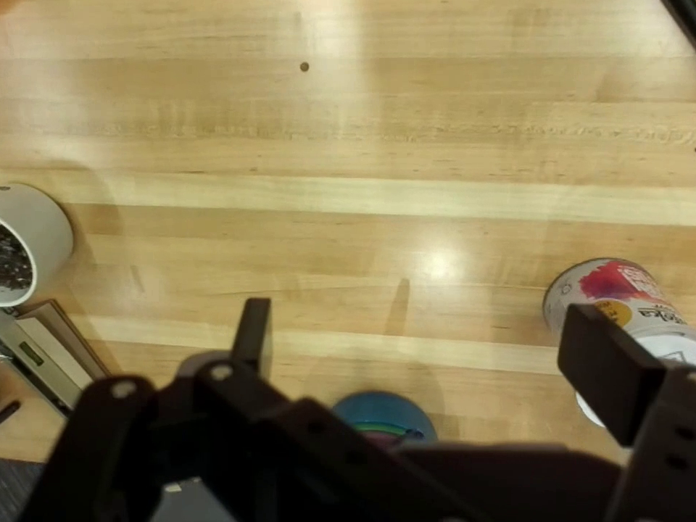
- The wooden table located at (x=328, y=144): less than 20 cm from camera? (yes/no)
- No.
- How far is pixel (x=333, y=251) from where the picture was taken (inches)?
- 15.6 in.
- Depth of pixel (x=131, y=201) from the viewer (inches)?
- 15.4 in.
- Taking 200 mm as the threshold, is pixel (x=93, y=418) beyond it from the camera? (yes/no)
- No.
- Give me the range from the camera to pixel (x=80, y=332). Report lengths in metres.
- 0.459 m.
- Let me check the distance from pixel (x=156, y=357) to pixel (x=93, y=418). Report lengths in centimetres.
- 39.7 cm.
